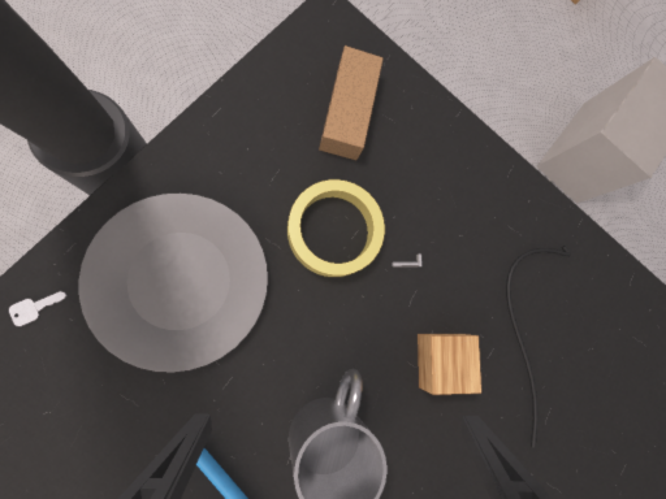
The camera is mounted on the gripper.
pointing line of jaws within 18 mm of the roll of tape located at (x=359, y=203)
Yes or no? no
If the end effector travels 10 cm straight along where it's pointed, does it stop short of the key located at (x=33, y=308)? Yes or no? yes
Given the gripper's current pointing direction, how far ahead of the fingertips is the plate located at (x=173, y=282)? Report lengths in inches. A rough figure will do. 10 in
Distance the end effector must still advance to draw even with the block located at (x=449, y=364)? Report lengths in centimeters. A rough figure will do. 25 cm
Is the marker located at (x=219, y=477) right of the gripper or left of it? left
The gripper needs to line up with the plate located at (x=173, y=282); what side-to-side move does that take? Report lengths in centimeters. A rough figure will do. left by 16 cm
